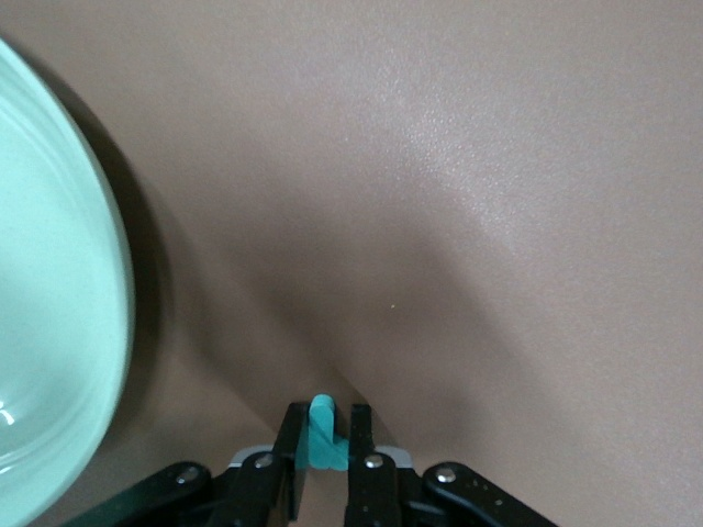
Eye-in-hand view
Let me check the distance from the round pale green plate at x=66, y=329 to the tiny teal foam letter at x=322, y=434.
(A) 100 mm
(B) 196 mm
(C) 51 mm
A

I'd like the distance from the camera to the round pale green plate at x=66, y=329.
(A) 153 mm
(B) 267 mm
A

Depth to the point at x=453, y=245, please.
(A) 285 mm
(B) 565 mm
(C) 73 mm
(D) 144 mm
D

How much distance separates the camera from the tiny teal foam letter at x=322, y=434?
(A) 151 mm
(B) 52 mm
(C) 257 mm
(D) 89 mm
A

